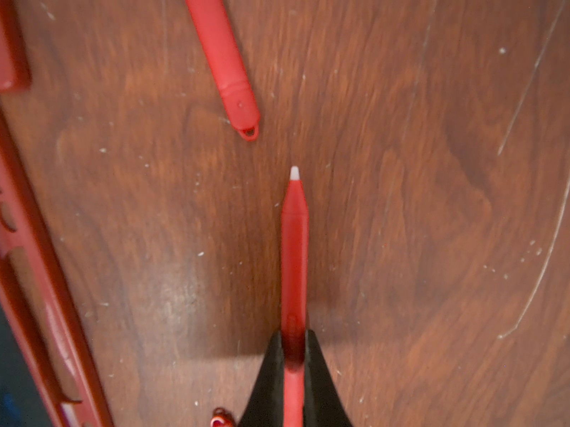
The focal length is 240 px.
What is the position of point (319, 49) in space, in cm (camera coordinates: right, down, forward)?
(1.0, -4.5, 7.0)

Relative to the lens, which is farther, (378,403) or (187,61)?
(378,403)

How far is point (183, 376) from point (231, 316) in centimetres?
3.1

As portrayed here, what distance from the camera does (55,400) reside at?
9.3cm

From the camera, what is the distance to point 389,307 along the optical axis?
9.5cm

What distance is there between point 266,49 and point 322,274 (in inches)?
2.79

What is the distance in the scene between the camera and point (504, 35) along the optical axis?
0.238 feet

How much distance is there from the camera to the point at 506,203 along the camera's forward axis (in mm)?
88

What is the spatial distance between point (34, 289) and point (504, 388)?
202mm

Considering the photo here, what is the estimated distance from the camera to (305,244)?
81 mm

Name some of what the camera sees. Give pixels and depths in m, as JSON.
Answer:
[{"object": "brown wooden worktop", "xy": [445, 185], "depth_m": 0.084}]

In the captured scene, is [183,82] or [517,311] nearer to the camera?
[183,82]

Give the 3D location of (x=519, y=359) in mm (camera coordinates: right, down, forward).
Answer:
(113, 65, 110)

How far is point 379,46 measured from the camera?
0.07 metres

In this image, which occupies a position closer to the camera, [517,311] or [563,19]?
[563,19]

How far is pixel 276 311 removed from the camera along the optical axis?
0.300 ft

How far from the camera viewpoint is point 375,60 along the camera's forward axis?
72mm

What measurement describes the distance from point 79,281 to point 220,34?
85 mm
